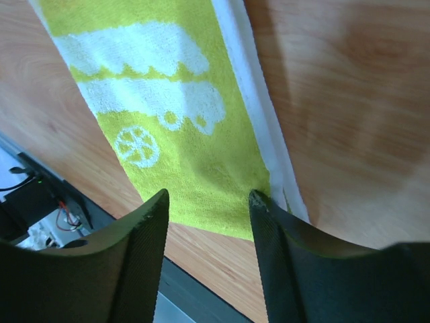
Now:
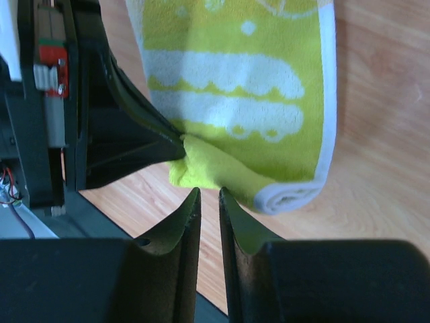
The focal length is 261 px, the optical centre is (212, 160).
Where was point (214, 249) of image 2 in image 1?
[237, 273]
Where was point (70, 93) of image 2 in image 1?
moved
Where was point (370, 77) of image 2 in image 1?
[352, 67]
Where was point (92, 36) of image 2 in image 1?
moved
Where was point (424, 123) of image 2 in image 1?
out of view
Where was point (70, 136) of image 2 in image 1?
moved
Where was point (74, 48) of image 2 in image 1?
moved
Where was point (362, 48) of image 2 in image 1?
[328, 28]
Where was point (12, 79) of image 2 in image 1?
out of view
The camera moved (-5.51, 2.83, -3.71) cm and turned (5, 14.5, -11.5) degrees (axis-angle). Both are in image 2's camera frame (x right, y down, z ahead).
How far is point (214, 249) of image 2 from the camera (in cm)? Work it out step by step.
Same point in image 1: (237, 273)
Lens distortion: small
Corrected for the turn = (237, 273) rotated by (-5, -14.5, 11.5) degrees = (143, 300)
Shift in x = 143 - 214 = -71 px
Pixels from centre = 143 - 212 = -69 px
Depth = (focal length * move right - pixels from centre * move ahead) / shift = (261 * (-5.51) - (-69) * (-3.71)) / (-71) = (-1438.11 - 255.99) / (-71) = -1694.1 / (-71) = 23.9 cm
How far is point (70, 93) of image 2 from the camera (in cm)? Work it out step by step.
Same point in image 1: it moved, so can't triangulate
Depth by eye: about 9.5 cm
